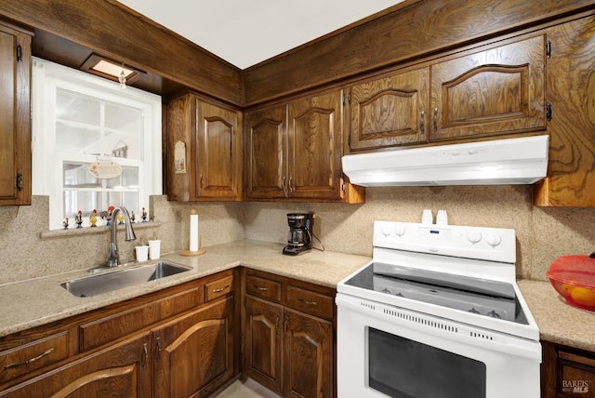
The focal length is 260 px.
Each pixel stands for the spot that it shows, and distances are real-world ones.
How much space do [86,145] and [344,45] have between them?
1.81m

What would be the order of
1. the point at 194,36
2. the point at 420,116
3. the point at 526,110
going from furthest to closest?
the point at 194,36, the point at 420,116, the point at 526,110

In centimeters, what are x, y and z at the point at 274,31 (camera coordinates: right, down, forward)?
(-15, -111, 171)

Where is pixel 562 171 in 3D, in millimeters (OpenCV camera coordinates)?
(1158, -120, 1127)

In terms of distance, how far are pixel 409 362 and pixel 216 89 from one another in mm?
2127

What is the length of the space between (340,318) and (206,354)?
92cm

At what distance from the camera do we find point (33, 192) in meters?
1.44

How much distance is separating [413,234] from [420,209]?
193 millimetres

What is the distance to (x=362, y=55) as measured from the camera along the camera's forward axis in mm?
1622

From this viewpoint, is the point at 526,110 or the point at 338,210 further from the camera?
the point at 338,210

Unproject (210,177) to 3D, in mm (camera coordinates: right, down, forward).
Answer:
(-679, -171, 2018)

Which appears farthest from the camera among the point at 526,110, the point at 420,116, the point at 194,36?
the point at 194,36

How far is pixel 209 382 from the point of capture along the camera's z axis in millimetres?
1642

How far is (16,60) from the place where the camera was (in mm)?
1174

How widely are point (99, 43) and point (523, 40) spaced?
2121mm

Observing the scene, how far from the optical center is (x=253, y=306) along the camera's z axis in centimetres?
176

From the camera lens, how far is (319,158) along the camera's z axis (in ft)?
5.95

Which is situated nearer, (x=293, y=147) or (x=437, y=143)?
(x=437, y=143)

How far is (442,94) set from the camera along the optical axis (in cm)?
138

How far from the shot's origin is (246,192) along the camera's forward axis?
89.0 inches

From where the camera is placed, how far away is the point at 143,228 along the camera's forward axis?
6.23ft

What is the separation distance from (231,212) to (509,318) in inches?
85.2

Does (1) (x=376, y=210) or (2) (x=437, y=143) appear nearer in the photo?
(2) (x=437, y=143)
